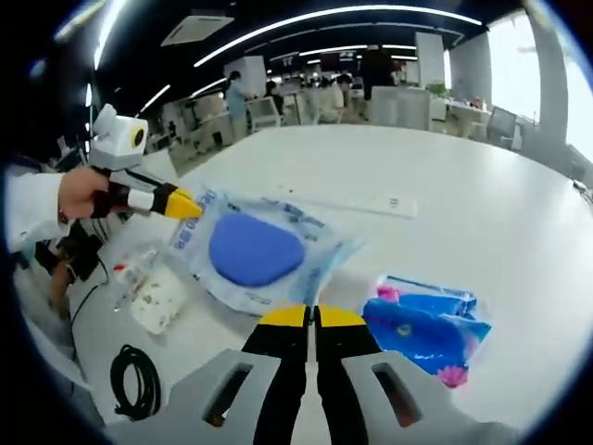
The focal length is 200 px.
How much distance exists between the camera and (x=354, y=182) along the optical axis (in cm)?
38.3

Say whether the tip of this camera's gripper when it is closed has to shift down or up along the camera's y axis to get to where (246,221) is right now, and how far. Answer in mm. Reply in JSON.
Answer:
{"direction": "up", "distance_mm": 50}

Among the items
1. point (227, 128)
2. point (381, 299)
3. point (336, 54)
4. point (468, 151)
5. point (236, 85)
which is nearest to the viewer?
point (381, 299)

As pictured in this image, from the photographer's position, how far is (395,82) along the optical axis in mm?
1753

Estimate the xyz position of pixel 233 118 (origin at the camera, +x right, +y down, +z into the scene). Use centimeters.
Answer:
(-132.7, -177.5, 304.6)

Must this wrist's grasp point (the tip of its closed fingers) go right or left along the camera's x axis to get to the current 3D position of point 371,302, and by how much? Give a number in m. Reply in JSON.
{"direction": "right", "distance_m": 0.041}

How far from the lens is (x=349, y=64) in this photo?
2.35m

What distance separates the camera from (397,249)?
0.23 m

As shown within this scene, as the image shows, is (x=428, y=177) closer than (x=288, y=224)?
No

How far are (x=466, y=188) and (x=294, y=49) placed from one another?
523.7cm

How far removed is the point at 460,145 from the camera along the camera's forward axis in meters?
0.51

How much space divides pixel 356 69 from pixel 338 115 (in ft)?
3.65

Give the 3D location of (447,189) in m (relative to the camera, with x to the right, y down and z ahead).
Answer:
(0.282, -0.054, 0.319)

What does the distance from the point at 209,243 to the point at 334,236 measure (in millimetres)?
137

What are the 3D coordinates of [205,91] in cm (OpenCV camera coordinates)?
(-266.9, -329.8, 387.8)

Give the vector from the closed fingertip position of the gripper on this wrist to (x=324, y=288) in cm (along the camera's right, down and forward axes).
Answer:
(0.9, 2.5, 8.1)

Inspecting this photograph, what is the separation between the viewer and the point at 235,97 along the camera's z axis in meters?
2.80

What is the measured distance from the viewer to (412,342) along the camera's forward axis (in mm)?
130

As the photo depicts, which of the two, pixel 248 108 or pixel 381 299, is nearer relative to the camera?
pixel 381 299

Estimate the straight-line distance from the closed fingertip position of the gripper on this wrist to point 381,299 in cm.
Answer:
5.3

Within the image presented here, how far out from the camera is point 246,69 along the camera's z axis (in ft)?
11.82

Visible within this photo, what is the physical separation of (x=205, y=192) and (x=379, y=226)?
0.24 metres

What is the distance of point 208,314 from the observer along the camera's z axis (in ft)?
0.64

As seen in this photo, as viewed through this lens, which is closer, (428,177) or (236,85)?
(428,177)

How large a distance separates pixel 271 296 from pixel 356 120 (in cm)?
278.6

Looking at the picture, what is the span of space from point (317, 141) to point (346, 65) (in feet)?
9.22

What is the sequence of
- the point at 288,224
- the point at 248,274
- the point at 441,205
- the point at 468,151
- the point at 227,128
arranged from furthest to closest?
the point at 227,128 > the point at 468,151 > the point at 441,205 > the point at 288,224 > the point at 248,274
